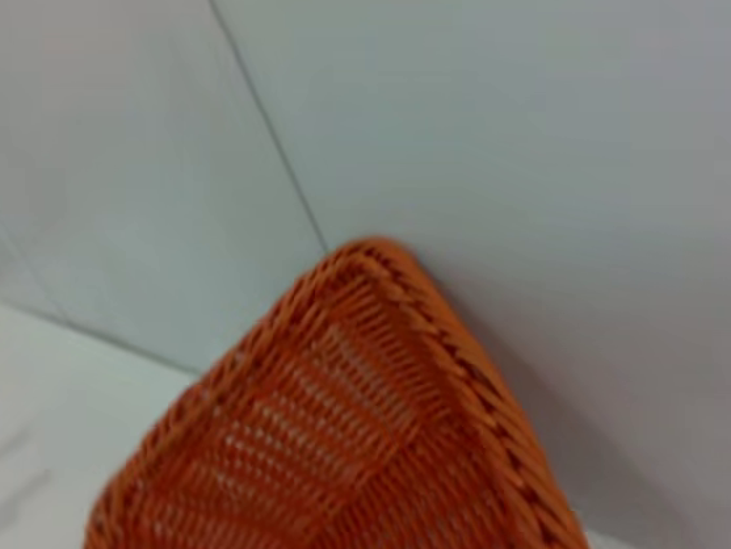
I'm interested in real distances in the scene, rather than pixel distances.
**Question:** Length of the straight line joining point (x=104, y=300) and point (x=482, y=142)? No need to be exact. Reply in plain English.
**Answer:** It comes to 42 centimetres.

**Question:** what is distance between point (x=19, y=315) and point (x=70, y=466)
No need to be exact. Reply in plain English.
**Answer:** Looks like 27 centimetres.

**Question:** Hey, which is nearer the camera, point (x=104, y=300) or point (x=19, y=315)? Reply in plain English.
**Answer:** Point (x=104, y=300) sits closer.

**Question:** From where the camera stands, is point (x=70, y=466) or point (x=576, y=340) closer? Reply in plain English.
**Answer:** I'd say point (x=576, y=340).

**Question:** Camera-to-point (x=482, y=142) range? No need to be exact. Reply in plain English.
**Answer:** The depth is 26 centimetres.

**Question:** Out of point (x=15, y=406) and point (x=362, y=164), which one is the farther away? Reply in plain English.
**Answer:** Point (x=15, y=406) is the more distant one.

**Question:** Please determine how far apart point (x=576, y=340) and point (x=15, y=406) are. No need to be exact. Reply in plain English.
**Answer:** 49 centimetres or so.

